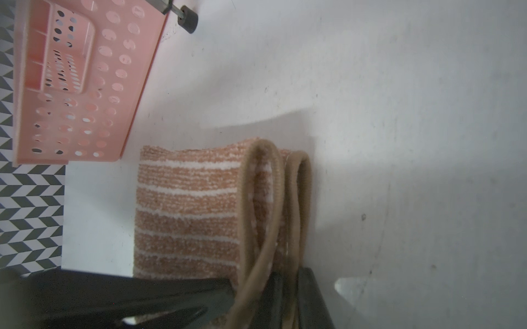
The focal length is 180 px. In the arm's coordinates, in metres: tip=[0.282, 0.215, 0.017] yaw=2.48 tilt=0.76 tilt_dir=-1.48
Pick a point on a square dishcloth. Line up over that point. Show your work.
Square dishcloth: at (188, 211)
Where the gripper would land: (271, 274)
Offset right in the image ≈ -0.039 m
Offset up in the image ≈ 0.029 m
Image right, in the arm's axes = (cos(yaw), sin(yaw)) = (cos(2.48), sin(2.48)) = (-0.789, 0.614)
Image up, in the arm's axes = (-sin(yaw), cos(yaw)) = (-0.614, -0.789)
Move = offset right · image right + offset up · image up = -0.039 · (-0.789, 0.614) + 0.029 · (-0.614, -0.789) = (0.013, -0.047) m
Target = tip + move = (0.282, 0.215) + (0.013, -0.047) = (0.295, 0.168) m
Length of the move = √(0.013² + (-0.047)²) = 0.049 m
Lined up before the move (within 0.02 m)? 0.049 ≥ 0.02, so no
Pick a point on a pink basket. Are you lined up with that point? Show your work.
Pink basket: at (71, 85)
Where the gripper would land: (271, 274)
Offset right in the image ≈ -0.205 m
Offset up in the image ≈ 0.130 m
Image right, in the arm's axes = (cos(yaw), sin(yaw)) = (cos(2.48), sin(2.48)) = (-0.789, 0.614)
Image up, in the arm's axes = (-sin(yaw), cos(yaw)) = (-0.614, -0.789)
Move = offset right · image right + offset up · image up = -0.205 · (-0.789, 0.614) + 0.130 · (-0.614, -0.789) = (0.082, -0.228) m
Target = tip + move = (0.282, 0.215) + (0.082, -0.228) = (0.364, -0.013) m
Length of the move = √(0.082² + (-0.228)²) = 0.242 m
Lined up (within 0.02 m)? 0.242 ≥ 0.02, so no
